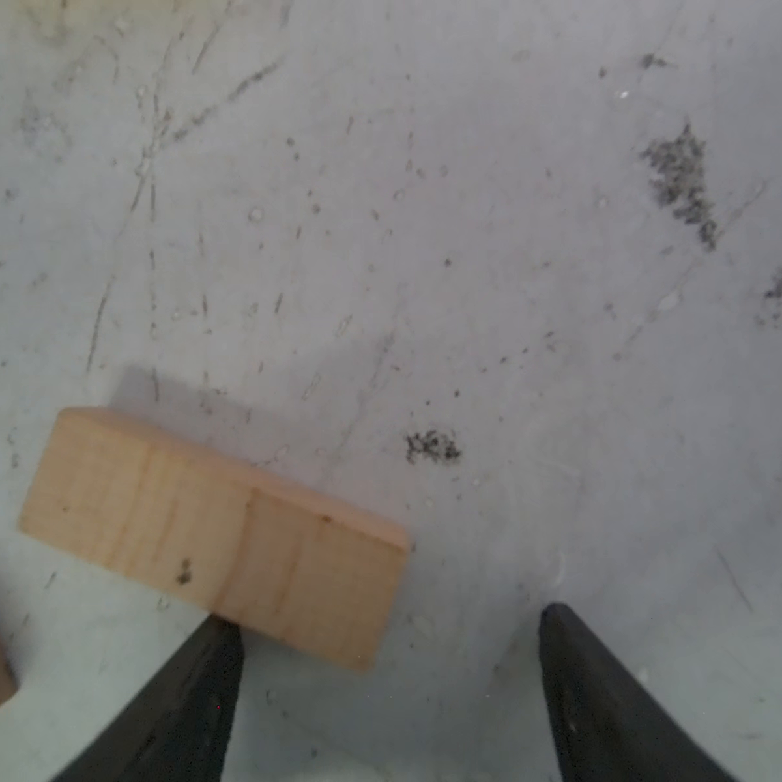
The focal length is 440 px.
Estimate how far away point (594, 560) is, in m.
0.099
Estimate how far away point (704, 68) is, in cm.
10.6
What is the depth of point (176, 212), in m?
0.105
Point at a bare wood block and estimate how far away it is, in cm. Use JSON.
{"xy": [166, 511], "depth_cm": 8.8}
